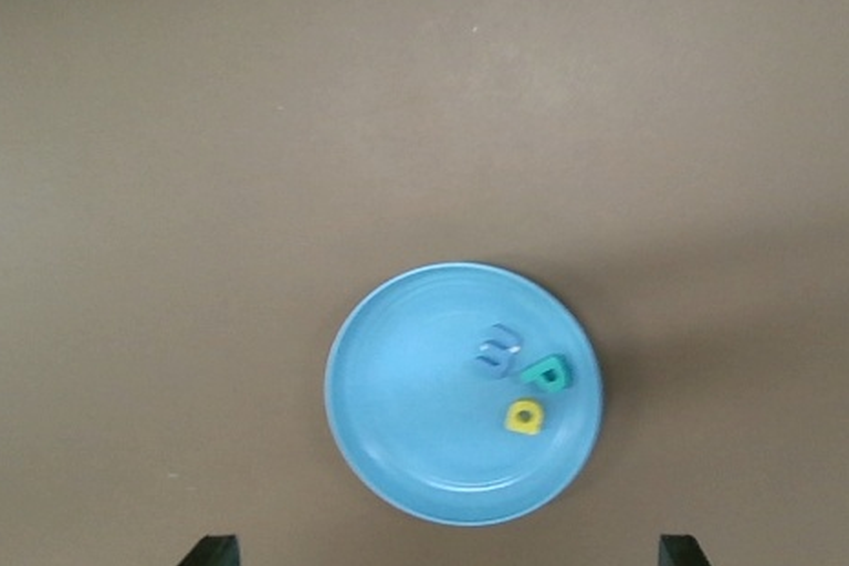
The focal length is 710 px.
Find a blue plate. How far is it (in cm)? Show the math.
Location: (415, 408)
Edges: (325, 394), (601, 394)
Apparent span = 601 − 325 = 276 px
True span ≈ 19.8 cm
Depth = focal length × true span ÷ apparent span = 710 × 19.8 ÷ 276 = 50.9 cm
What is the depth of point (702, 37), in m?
0.477
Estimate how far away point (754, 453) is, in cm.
52.2
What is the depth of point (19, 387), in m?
0.556
